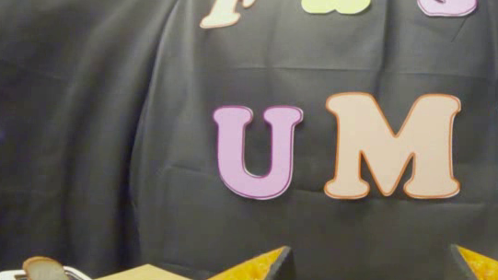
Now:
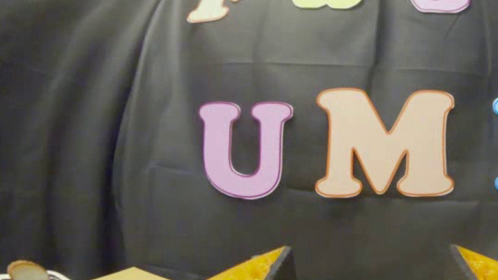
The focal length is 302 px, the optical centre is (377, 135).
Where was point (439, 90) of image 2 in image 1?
[446, 94]
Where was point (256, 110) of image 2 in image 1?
[267, 114]
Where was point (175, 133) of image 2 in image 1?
[190, 135]
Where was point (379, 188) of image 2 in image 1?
[386, 190]
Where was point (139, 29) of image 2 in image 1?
[153, 35]
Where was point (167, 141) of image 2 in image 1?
[183, 143]
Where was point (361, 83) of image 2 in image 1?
[369, 87]
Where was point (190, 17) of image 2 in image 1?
[202, 22]
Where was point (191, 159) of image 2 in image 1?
[205, 161]
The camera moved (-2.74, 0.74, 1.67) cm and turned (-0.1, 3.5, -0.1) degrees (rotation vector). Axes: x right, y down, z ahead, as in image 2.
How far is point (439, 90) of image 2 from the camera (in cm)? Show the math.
Same point in image 1: (446, 94)
Lens distortion: too large to triangulate
Depth by eye ~ 73.8 cm
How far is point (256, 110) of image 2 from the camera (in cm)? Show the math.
Same point in image 1: (267, 114)
Lens distortion: too large to triangulate
Depth by eye ~ 75.6 cm
